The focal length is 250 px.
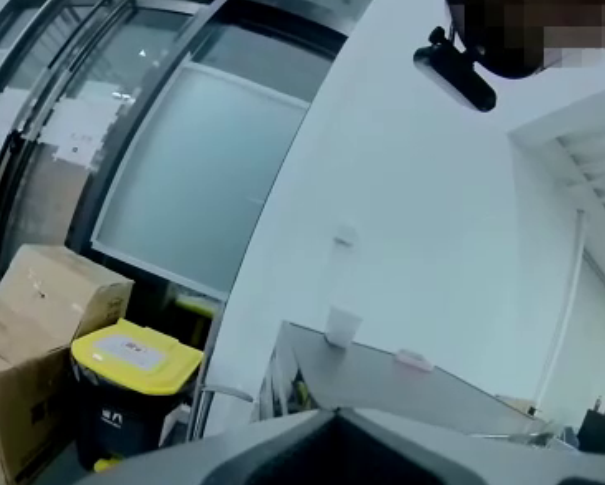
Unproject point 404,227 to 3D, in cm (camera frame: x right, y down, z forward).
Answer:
(47.3, -8.0, 112.2)

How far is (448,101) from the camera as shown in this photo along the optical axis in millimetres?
1237

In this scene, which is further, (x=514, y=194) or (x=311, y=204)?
(x=514, y=194)

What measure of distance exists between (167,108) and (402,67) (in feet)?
4.32

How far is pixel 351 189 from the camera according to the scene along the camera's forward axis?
1103 millimetres

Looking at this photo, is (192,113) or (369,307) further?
(192,113)

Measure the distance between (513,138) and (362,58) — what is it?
1.09m

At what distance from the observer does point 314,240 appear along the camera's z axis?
106.0cm

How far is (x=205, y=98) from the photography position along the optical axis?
138.1 cm

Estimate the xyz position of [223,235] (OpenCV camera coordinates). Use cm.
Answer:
(-41.2, -4.0, 131.6)

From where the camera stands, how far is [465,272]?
1.16 metres

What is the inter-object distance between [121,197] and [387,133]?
1.42m

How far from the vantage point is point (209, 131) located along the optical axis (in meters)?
1.36

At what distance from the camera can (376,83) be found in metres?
1.17

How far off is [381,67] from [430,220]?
0.86 m

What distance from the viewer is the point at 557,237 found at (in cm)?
133.8

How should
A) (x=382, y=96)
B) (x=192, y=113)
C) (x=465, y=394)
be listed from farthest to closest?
(x=192, y=113), (x=382, y=96), (x=465, y=394)

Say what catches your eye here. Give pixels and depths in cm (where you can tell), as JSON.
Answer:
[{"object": "cardboard box", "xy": [10, 364]}, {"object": "yellow-lidded bin", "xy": [134, 391], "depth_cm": 59.2}]
